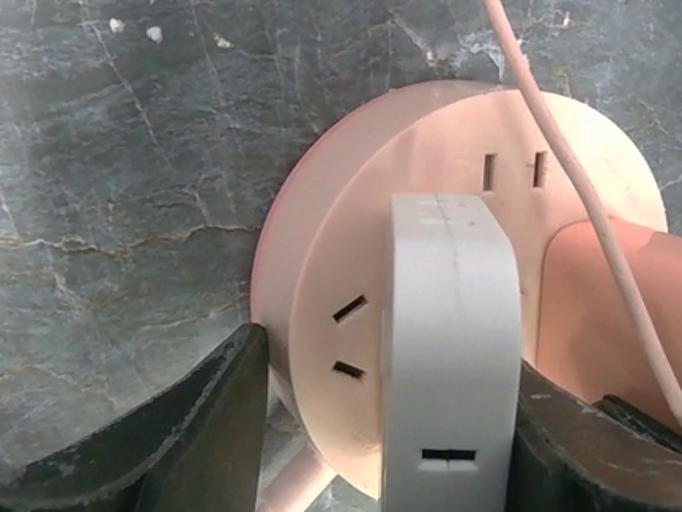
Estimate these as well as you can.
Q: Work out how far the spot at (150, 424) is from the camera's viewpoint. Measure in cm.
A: about 9.3 cm
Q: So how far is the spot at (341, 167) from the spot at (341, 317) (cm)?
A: about 3.0 cm
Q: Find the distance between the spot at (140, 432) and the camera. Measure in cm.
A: about 8.9 cm
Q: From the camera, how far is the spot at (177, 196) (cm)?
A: about 14.8 cm
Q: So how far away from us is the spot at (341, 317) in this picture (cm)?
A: about 13.4 cm
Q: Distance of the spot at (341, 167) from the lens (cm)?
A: about 13.5 cm
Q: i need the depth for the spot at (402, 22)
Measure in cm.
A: about 15.5 cm
